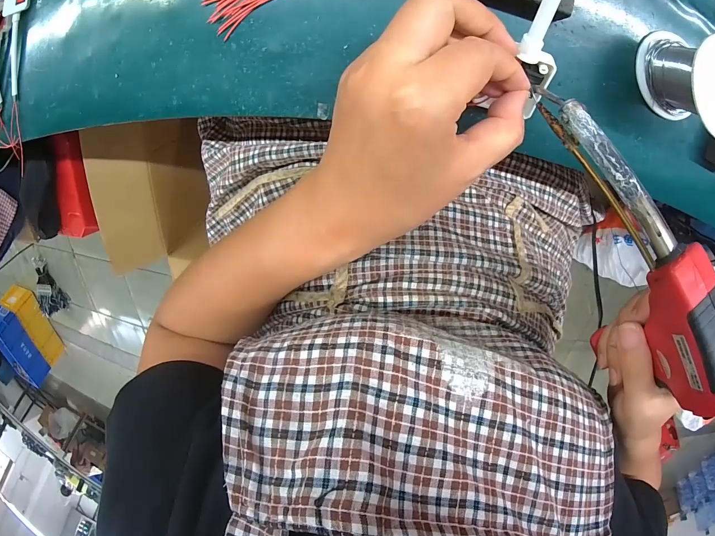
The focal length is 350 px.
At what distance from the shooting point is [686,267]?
0.306 feet

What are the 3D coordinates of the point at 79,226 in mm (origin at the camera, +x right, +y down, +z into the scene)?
(-662, -105, 618)

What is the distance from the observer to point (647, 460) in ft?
0.581

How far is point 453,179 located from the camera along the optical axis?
0.146 meters

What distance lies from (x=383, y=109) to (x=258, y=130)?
23.5cm

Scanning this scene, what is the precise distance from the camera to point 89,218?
58.1cm

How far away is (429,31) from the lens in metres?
0.111

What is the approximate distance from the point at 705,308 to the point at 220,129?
1.390ft

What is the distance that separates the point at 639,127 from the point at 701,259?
13.0cm

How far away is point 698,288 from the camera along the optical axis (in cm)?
8.9

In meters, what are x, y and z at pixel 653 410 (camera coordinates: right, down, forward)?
(0.173, 0.083, 0.134)

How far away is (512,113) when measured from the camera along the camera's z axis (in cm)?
14.2

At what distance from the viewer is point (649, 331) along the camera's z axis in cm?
13.1

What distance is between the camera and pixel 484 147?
144 mm

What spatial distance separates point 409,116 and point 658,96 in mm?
190

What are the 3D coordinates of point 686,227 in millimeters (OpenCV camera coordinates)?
(440, -63, 305)
